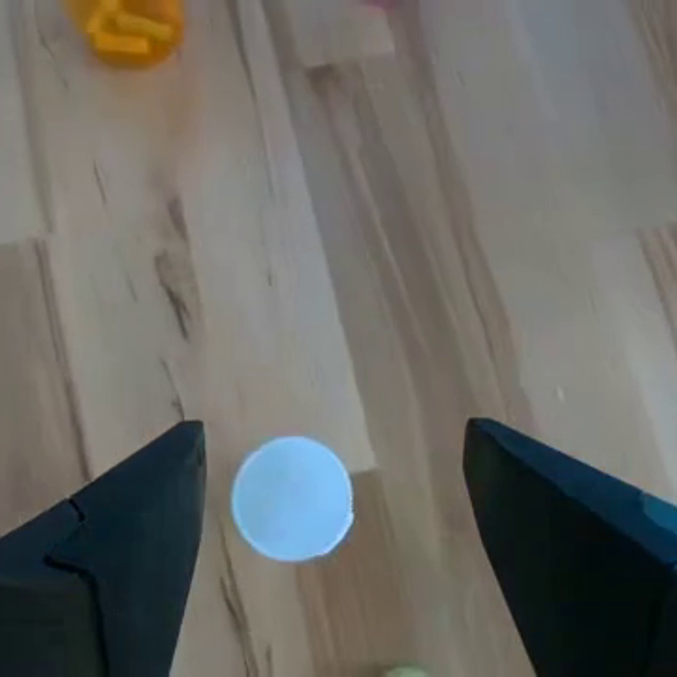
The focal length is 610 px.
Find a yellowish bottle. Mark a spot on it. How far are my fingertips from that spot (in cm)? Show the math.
Where the fingertips would meet: at (343, 445), depth ≈ 10.9 cm
Yellowish bottle: at (130, 29), depth ≈ 21.6 cm
Forward = object depth - fingertip depth = 21.6 - 10.9 = 10.7 cm
Right of the fingertips ≈ -6.6 cm
Down from the fingertips ≈ -13.0 cm
Distance = √(forward² + right² + down²) = √(10.7² + (-6.6)² + (-13.0)²) = 18.1 cm
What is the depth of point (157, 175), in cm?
21.4
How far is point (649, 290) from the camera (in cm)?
20.2
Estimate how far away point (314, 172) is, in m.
0.213
